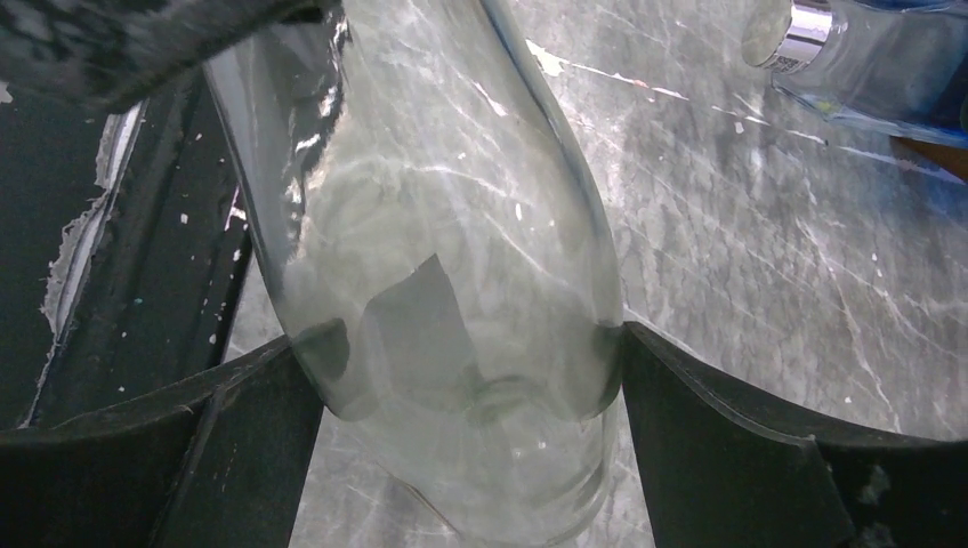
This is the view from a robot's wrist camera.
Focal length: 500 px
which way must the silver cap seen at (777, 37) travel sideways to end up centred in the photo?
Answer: Left
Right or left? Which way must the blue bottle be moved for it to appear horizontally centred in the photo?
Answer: Left
